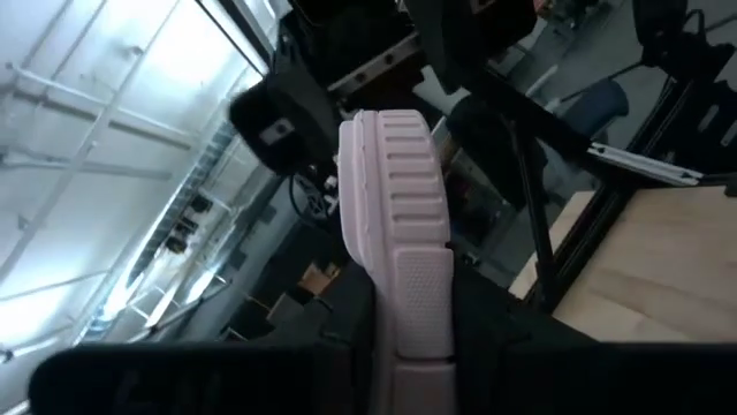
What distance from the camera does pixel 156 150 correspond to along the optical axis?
353.1 centimetres

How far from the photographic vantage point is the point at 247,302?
4784mm

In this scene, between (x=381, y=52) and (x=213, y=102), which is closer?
(x=381, y=52)

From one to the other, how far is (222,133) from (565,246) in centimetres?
403.2

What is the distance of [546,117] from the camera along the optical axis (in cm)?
65.7

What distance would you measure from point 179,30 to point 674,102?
3.35 m

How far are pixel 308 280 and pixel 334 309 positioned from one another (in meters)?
4.84

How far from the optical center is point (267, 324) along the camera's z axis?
15.343 ft

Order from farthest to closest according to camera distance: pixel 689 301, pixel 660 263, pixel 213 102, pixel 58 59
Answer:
pixel 213 102
pixel 58 59
pixel 660 263
pixel 689 301

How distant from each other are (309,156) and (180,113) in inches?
151.40

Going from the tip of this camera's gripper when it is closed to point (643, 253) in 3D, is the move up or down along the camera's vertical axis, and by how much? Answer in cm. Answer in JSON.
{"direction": "down", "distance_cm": 4.4}

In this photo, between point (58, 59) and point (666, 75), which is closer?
point (666, 75)

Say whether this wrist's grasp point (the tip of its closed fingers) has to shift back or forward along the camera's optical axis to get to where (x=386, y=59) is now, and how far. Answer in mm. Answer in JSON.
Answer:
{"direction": "forward", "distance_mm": 110}

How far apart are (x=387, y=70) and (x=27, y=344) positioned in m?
4.56

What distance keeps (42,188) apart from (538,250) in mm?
3257

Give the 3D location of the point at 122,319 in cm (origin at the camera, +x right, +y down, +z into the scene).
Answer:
(-293.1, 128.2, 435.6)

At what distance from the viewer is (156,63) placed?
9.672 feet

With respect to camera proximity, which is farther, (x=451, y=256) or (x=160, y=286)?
(x=160, y=286)

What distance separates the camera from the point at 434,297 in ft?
0.27

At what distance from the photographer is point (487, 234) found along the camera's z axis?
11.469 ft

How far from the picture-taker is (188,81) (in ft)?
11.14

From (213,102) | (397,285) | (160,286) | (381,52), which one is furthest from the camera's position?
(160,286)

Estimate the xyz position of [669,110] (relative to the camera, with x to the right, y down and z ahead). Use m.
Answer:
(0.550, -0.186, 0.679)

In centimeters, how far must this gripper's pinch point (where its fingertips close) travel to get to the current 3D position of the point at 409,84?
15.7

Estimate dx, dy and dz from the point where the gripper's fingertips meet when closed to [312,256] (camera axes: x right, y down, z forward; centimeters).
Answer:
(-76.6, 56.7, 472.9)

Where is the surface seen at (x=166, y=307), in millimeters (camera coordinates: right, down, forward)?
(-2530, 1187, 4578)

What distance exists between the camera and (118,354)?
1.38 inches
